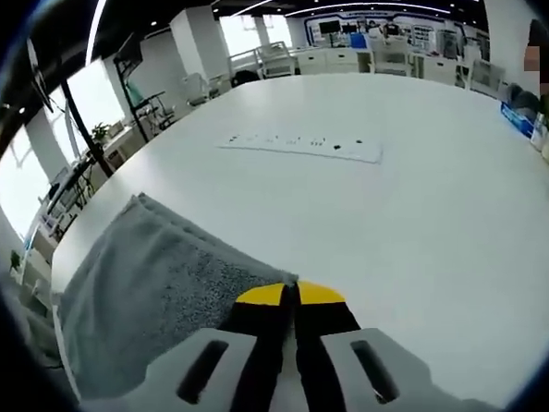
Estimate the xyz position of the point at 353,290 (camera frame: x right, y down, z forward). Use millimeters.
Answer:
(57, 63, 126)

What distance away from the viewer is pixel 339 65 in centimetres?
182.3

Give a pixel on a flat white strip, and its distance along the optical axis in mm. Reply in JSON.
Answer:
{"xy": [302, 146], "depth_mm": 275}

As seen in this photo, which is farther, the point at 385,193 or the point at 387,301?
the point at 385,193

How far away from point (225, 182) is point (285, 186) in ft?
0.29

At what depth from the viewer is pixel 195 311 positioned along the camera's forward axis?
13.7cm

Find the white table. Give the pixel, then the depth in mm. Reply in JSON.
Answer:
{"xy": [422, 212], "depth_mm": 148}

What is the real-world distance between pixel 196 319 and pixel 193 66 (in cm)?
463.1

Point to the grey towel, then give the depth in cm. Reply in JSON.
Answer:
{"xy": [154, 295], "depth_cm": 15.6}

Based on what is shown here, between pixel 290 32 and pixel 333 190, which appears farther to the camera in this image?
pixel 290 32

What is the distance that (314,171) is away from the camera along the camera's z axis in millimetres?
229

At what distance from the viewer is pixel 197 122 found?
0.56 metres

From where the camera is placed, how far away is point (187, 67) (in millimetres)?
3244

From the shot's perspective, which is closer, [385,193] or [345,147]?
[385,193]

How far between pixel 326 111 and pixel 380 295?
350 mm

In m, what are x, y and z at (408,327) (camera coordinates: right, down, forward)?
(0.089, 0.086, 0.091)

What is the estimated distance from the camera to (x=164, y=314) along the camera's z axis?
0.14 m

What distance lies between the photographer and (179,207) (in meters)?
0.25

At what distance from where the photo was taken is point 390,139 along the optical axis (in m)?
0.24

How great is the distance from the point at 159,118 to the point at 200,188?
7.559 ft
